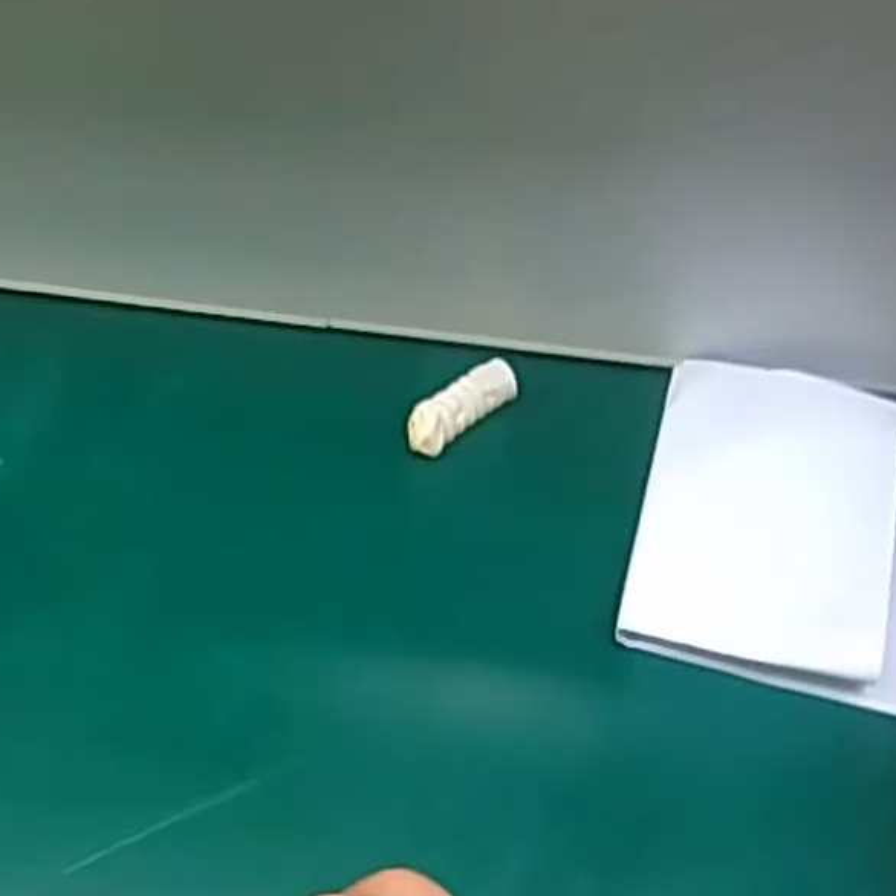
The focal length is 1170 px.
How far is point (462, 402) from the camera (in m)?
0.51
